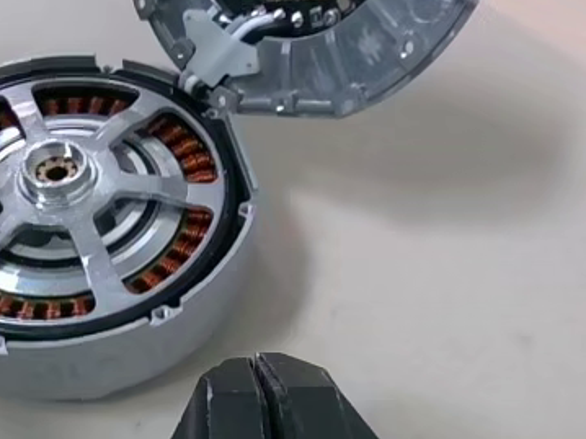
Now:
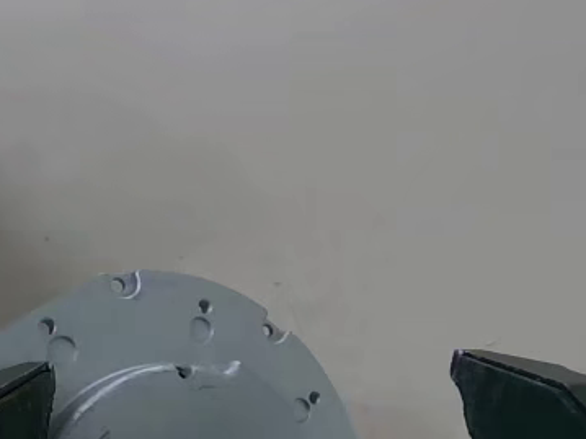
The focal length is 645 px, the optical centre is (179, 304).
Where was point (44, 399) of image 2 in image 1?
on the gripper
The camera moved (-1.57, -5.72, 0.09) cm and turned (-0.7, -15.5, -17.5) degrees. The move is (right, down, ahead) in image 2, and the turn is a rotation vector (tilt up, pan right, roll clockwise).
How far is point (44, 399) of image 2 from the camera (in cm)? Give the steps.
Match in image 1: it moves with the camera, so can't triangulate
Depth by eye ≈ 9.9 cm
